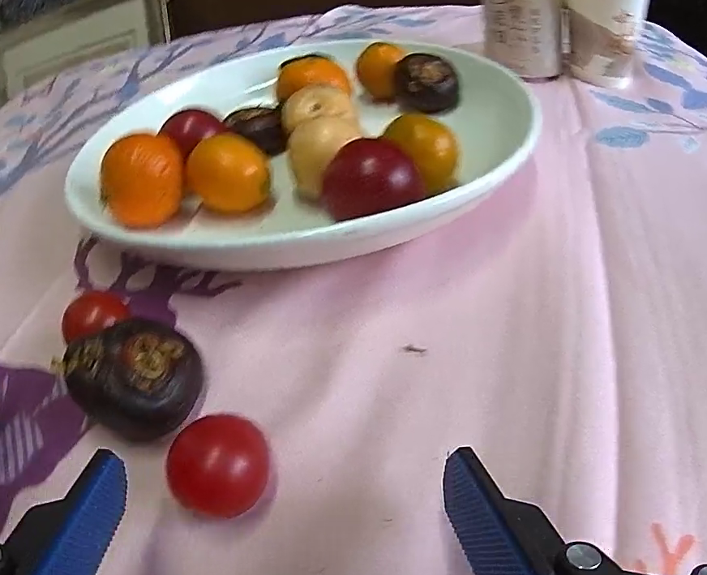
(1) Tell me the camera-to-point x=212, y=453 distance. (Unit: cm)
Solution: 12.3
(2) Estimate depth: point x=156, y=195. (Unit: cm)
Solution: 21.2
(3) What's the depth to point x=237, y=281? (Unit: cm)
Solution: 20.8
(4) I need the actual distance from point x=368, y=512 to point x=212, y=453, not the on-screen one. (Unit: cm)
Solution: 4.7
